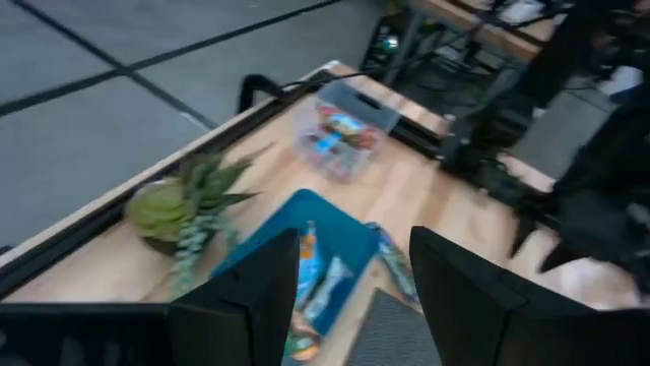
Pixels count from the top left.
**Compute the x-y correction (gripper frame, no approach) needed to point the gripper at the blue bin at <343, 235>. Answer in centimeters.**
1.1 to the right, 15.6 down

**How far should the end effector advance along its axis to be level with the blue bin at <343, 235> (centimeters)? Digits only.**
29.5

